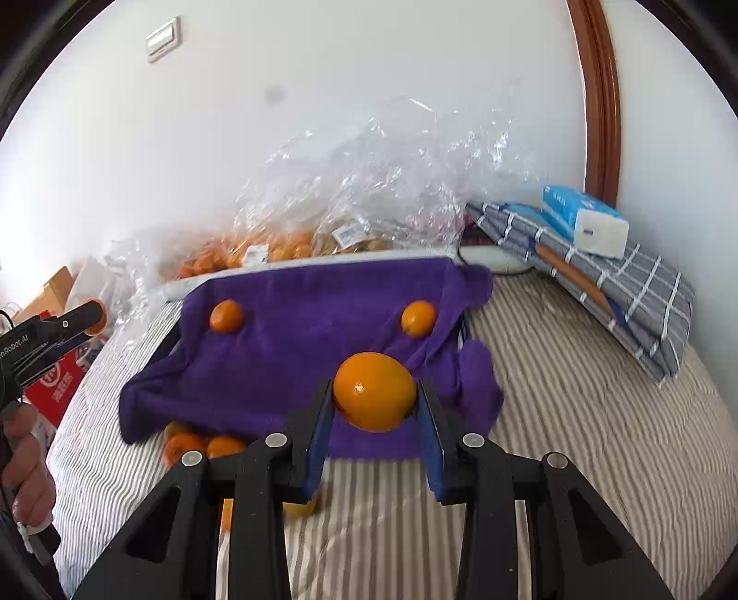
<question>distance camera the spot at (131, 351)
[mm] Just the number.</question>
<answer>318</answer>
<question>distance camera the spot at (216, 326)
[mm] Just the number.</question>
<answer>292</answer>
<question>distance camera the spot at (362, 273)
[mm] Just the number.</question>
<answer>320</answer>
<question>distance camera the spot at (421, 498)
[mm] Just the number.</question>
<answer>153</answer>
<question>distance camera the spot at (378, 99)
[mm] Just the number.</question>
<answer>357</answer>
